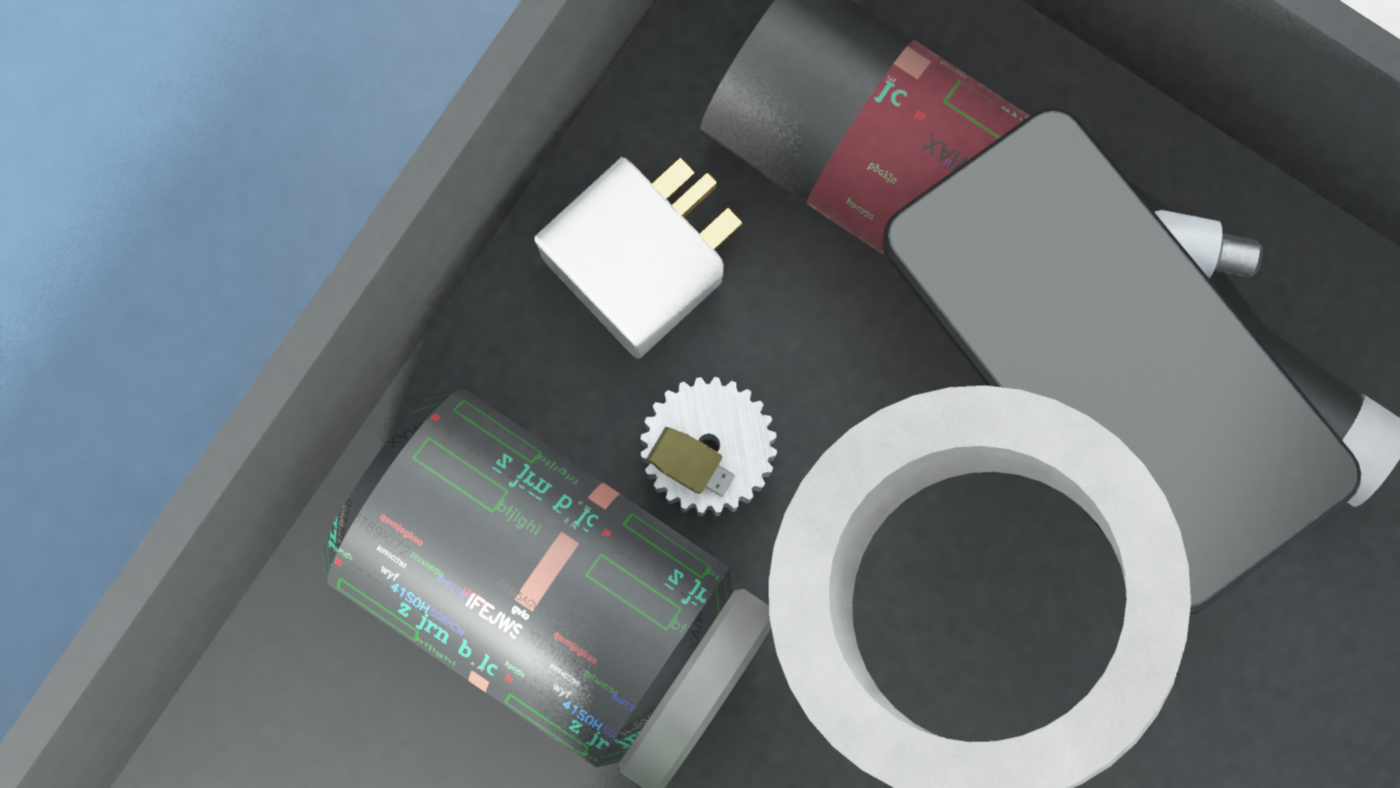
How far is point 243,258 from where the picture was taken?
72.3cm

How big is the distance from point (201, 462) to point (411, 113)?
177 mm

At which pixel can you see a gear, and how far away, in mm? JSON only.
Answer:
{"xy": [721, 426], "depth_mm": 694}

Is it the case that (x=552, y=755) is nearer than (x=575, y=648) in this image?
No

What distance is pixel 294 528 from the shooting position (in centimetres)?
71.0

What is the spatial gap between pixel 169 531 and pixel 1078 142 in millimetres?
277

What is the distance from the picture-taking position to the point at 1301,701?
0.706 m

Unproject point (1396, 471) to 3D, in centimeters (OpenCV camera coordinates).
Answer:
(22.2, 2.5, 71.5)

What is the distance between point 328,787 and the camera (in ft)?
2.301

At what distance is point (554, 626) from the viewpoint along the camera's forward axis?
63.7 centimetres

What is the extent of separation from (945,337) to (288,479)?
212 millimetres

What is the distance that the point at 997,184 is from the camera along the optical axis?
2.111 ft

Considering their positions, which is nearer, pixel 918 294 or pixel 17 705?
pixel 918 294

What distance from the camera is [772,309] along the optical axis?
2.360ft

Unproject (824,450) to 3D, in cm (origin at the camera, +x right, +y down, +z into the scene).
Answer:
(4.0, 1.8, 71.4)

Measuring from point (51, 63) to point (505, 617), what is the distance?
24.8 centimetres

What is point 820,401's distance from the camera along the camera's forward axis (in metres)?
0.716
